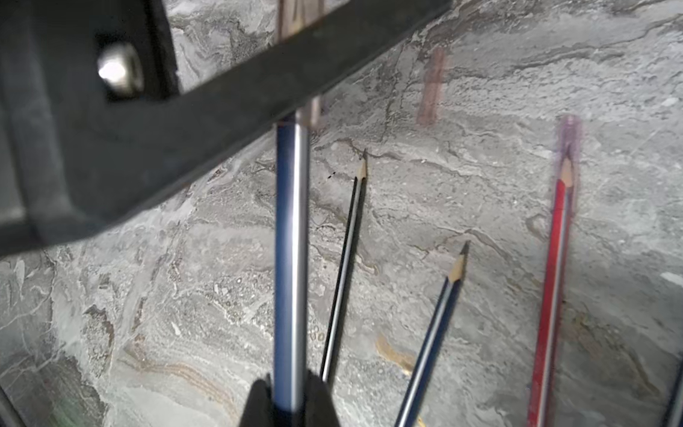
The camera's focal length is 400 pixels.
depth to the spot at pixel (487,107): 0.23 meters
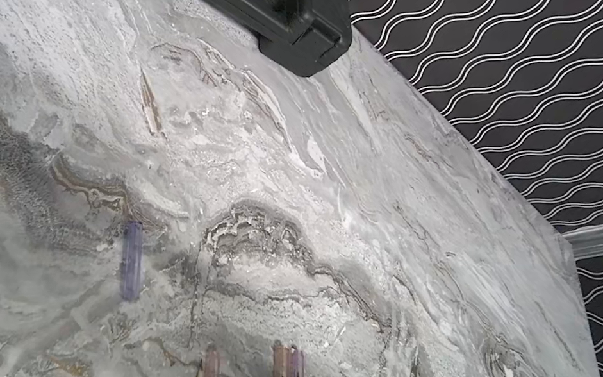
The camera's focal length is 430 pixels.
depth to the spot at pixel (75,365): 0.21 meters
